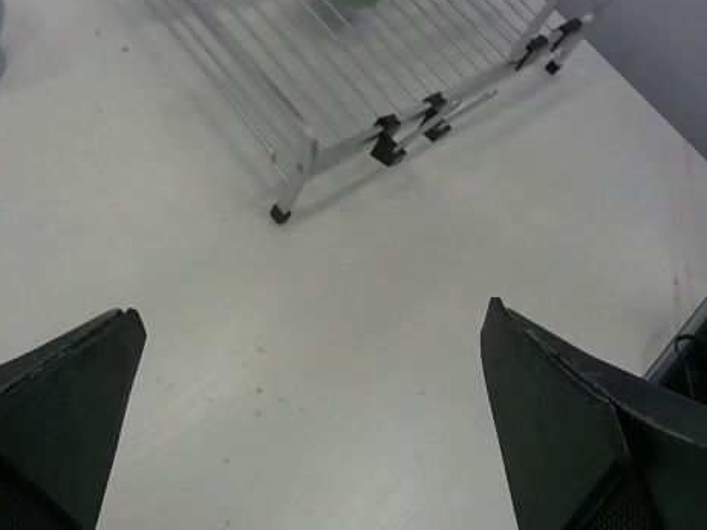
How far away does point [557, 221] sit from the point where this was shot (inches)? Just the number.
23.2

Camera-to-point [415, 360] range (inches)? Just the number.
18.1

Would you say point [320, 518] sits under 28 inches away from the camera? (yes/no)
Yes.

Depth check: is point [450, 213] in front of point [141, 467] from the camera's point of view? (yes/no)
No.

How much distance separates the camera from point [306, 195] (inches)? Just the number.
19.5

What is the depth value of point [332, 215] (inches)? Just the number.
19.5

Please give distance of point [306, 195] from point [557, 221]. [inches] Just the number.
10.1

